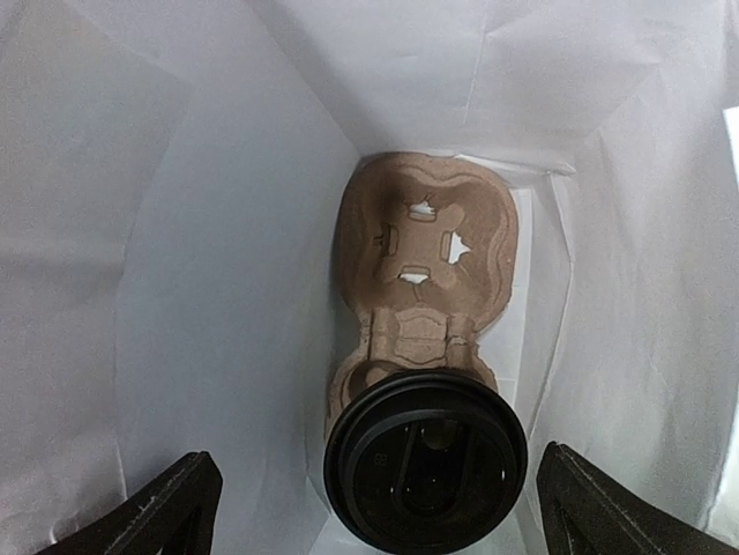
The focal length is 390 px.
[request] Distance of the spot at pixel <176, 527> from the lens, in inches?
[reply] It's about 2.9 inches away.
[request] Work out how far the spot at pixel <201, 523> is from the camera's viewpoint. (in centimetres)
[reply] It's roughly 8.5 centimetres from the lens.
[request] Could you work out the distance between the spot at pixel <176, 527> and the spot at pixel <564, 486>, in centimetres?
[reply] Somewhere around 9.7 centimetres.
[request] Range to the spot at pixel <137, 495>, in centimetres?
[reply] I'd say 6.7 centimetres.
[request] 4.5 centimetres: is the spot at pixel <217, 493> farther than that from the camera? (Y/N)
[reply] Y
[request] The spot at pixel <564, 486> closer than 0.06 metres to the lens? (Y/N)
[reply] N
